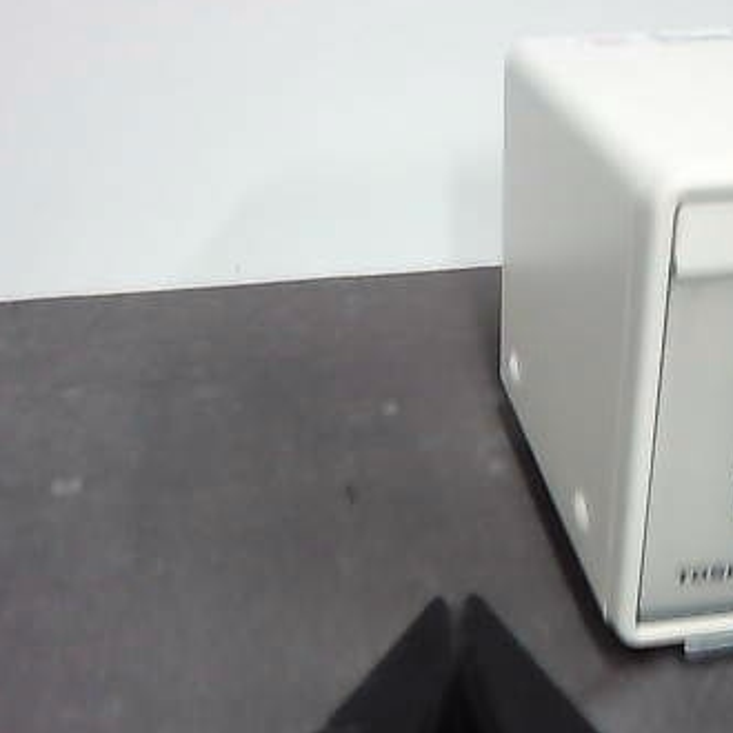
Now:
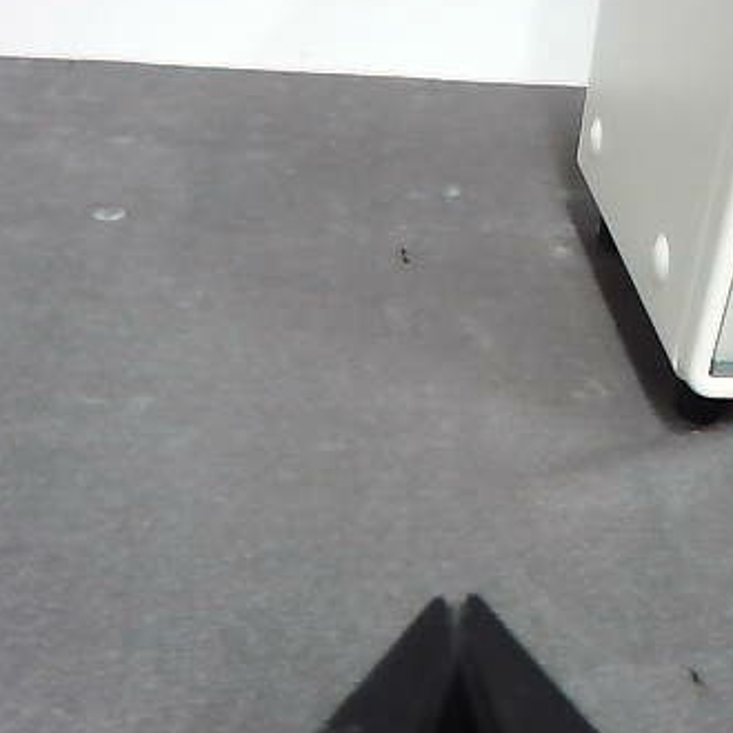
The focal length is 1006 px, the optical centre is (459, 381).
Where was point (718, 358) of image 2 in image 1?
[642, 610]
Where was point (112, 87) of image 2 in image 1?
[58, 329]
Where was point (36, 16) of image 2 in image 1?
out of view
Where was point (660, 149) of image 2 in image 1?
[569, 410]
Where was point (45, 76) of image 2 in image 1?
out of view
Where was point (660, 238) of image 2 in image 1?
[579, 496]
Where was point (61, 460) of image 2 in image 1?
out of view
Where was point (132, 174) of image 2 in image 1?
[85, 433]
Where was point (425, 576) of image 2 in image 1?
out of view
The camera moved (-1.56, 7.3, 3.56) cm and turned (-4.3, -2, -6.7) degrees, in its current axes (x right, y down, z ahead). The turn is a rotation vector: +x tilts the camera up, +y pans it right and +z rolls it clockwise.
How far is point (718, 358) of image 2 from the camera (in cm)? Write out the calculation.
In image 1: (642, 610)
Lens distortion: small
Corrected for the turn = (642, 610) rotated by (4.3, 2, 6.7) degrees = (652, 555)
Parallax in y = 555 - 358 = 197 px
Pixels from centre = 555 - 381 = 174 px
Depth = (focal length · move down - pixels from centre · move ahead) / parallax = (1006 · 7.3 - 174 · 3.56) / 197 = (7343.8 - 619.44) / 197 = 6724.36 / 197 = 34.1 cm
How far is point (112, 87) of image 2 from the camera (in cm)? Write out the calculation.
In image 1: (58, 329)
Lens distortion: small
Corrected for the turn = (58, 329) rotated by (4.3, 2, 6.7) degrees = (108, 210)
Parallax in y = 210 - 87 = 123 px
Pixels from centre = 210 - 381 = -171 px
Depth = (focal length · move down - pixels from centre · move ahead) / parallax = (1006 · 7.3 - (-171) · 3.56) / 123 = (7343.8 - (-608.76)) / 123 = 7952.56 / 123 = 64.7 cm
